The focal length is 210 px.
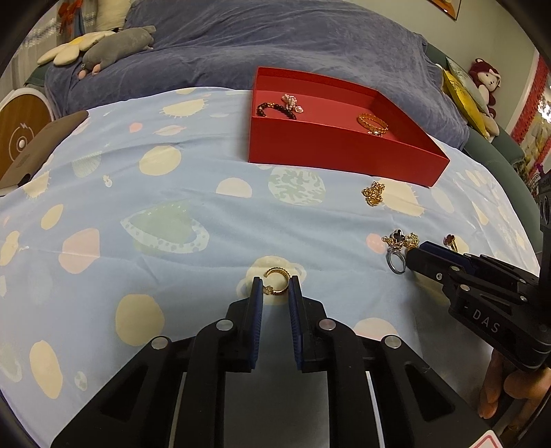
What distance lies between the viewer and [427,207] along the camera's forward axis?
0.205 meters

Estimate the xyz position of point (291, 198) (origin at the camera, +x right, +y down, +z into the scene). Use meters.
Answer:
(0.012, -0.027, 0.175)

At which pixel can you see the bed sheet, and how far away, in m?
[172, 207], 0.150 m

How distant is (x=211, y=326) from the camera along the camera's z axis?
0.076m

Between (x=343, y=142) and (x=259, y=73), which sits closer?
(x=343, y=142)

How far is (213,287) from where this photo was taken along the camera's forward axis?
0.398 feet

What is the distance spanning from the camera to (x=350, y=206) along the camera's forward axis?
0.181 meters

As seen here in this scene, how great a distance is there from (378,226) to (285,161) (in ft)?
0.344

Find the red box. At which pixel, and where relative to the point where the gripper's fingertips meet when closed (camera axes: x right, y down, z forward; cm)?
(344, 152), offset (6.6, -11.1, 5.7)

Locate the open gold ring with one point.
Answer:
(276, 283)

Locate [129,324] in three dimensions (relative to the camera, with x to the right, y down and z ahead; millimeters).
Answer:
(-88, 55, 96)

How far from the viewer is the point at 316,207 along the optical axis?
17.3 centimetres

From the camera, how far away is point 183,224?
5.62 inches

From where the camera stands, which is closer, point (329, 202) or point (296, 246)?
point (296, 246)

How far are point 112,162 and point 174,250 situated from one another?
14.4 centimetres

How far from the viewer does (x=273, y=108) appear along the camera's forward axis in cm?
28.1

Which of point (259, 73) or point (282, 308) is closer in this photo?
point (282, 308)

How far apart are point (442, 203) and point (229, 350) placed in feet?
0.964

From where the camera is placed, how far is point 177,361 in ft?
0.206

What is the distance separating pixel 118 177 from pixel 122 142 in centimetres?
7.2
